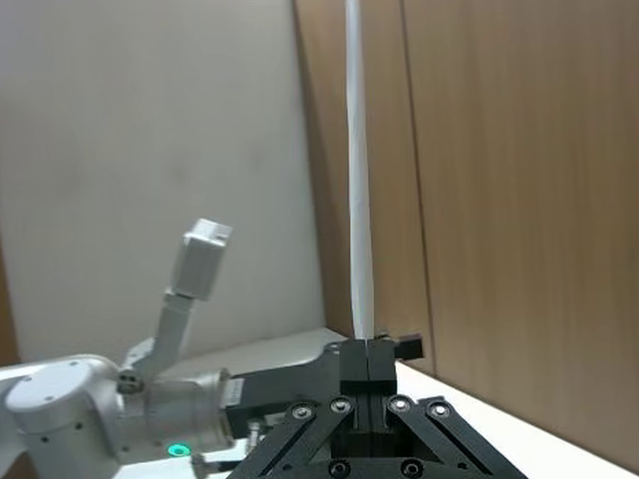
Prompt: Range to the point at <160, 15> (centimeters)? Roughly is fine.
Response: Approximately 93 cm

Prompt: Is the point at <448, 251> at a shallower depth than the point at <136, 129>? Yes or no?
Response: Yes

Prompt: Compute the depth of the point at <498, 125> in camera coordinates. Give it in centimeters. Roughly is fine.
Response: Approximately 59 cm

Prompt: Find the distance between the point at <260, 169> and the camera. Give it in centimeters. Roughly is fine.
Response: Approximately 104 cm

Prompt: In this picture, how far from the camera is the point at <447, 132> (centimeters)? Roughly is fine.
Response: Approximately 68 cm

Prompt: Say whether the point at <226, 15> is located less than 200 cm from the camera that shot this. Yes or no?
Response: Yes

Prompt: Checking: how far is the point at <260, 169> from the point at <160, 15> (centimeters)? Roughly is fine.
Response: Approximately 32 cm

